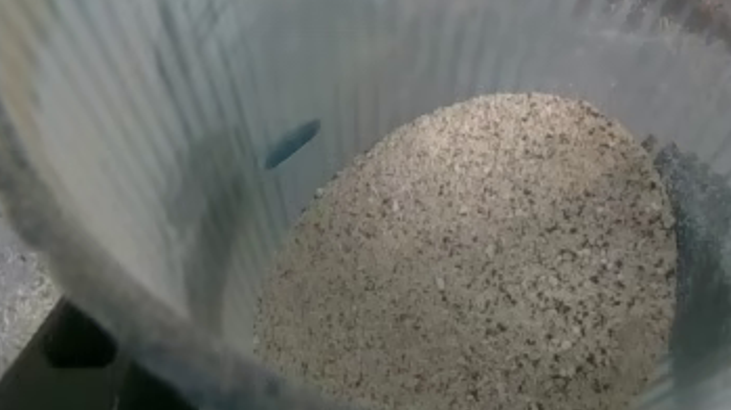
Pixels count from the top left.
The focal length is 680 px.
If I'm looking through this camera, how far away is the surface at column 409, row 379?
0.141 m

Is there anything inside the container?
Yes, there is.

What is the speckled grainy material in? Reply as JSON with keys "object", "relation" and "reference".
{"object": "speckled grainy material", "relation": "in", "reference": "ribbed greyish container"}

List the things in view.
ribbed greyish container, speckled grainy material, dark object at lower left

